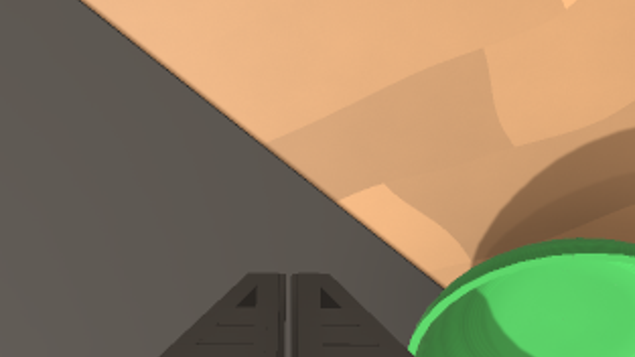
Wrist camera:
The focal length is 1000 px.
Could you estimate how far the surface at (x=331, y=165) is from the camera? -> 0.324 m
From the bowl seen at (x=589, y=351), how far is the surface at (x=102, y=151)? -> 0.188 m
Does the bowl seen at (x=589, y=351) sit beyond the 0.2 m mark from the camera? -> yes
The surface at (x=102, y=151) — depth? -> 0.327 m
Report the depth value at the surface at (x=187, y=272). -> 0.361 m
